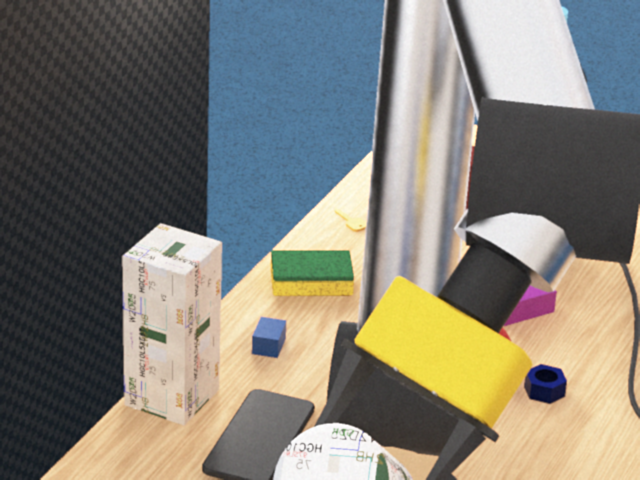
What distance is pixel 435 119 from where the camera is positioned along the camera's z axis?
5.409 ft

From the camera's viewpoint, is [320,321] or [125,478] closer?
[125,478]

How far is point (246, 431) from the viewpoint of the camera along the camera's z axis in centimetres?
195.4

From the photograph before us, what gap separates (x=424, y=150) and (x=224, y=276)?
1.887 meters

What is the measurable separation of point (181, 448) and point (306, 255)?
34.9 centimetres

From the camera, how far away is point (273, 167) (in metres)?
3.870

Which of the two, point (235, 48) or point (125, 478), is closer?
point (125, 478)

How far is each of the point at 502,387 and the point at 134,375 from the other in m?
0.668

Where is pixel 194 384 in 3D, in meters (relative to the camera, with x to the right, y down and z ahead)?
(-0.125, 0.144, 1.966)

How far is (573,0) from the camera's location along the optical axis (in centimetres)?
461.2

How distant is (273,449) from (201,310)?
0.502 feet

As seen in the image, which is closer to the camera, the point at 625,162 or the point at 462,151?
the point at 625,162

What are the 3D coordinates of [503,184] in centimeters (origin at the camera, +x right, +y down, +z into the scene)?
(12.9, -3.9, 138.5)

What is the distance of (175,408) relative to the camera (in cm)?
196.5

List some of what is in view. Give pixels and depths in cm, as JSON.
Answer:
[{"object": "sponge", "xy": [312, 273], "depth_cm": 217.6}, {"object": "phone", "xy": [258, 436], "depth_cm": 194.8}]

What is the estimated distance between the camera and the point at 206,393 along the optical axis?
199.8 cm

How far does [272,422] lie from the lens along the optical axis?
6.458ft

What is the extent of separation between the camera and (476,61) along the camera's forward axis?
57.78 inches
